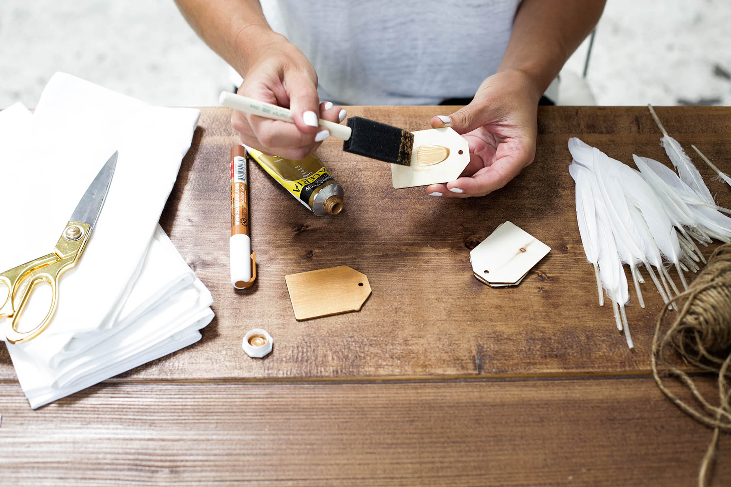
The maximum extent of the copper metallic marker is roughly 12 cm.
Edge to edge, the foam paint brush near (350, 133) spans 3 cm.
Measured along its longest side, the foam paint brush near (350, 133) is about 19 cm.
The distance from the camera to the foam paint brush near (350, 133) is 51 cm.
